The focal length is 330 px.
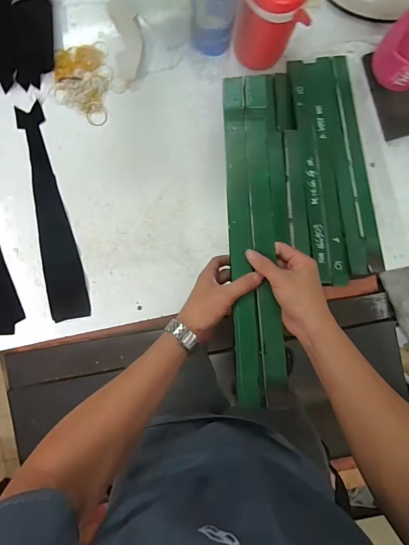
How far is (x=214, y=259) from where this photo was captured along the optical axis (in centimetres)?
54.2

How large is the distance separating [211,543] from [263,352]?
0.256 meters

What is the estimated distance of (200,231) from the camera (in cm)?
76.8

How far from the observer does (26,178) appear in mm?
737

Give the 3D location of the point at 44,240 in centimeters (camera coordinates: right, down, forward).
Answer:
(-36.4, -7.5, 75.0)

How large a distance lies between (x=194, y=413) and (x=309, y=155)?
0.543 m

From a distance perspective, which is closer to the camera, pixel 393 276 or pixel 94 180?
pixel 94 180

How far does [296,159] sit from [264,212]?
257 millimetres

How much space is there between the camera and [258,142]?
1.632 ft

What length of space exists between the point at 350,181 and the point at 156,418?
1.899 feet

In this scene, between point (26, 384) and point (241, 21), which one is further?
point (26, 384)

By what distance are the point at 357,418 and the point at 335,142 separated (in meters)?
0.536

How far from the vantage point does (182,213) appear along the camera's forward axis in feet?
2.499

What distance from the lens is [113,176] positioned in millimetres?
752

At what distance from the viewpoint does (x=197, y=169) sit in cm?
74.6

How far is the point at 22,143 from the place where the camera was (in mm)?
736

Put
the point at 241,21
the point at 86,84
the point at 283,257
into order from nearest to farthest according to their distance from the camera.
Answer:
the point at 283,257
the point at 241,21
the point at 86,84

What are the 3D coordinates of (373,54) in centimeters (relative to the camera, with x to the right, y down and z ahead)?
(37.6, -48.7, 71.2)

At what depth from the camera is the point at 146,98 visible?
0.738 metres

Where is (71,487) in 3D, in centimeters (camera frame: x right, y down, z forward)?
(-13.3, 21.3, 35.1)

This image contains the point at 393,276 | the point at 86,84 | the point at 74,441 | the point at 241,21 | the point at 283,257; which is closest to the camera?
the point at 74,441

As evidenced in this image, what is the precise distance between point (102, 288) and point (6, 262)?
0.223 meters

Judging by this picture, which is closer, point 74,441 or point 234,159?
point 74,441
